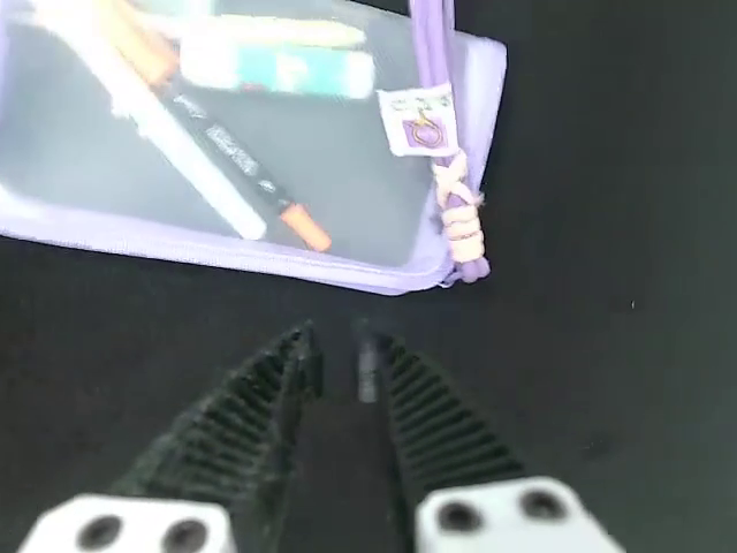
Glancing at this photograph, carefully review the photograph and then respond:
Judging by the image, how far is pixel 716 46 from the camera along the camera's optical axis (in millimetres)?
285

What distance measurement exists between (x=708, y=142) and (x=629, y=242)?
0.073 m

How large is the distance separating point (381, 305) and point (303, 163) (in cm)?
8.0

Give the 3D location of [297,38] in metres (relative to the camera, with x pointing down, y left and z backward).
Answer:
(-0.105, 0.029, -0.237)

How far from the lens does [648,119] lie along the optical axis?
0.922ft

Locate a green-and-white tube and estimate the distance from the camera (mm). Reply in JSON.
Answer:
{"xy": [278, 72], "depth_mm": 237}

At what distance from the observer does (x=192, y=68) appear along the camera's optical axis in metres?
0.230

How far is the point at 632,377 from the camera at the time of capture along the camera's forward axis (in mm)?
299

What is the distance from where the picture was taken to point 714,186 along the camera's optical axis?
11.58 inches

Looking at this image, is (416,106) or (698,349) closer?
(416,106)

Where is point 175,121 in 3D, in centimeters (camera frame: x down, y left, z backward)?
(-6.6, 8.2, -23.0)

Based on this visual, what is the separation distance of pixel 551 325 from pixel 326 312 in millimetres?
123

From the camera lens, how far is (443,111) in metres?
0.221

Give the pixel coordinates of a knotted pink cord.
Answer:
(461, 220)

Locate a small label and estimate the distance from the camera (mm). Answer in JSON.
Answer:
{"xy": [417, 121], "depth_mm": 227}

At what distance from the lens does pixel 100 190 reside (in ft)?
0.746

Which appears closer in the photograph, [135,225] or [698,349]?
[135,225]

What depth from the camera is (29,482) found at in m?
0.235

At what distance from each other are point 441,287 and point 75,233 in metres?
0.171
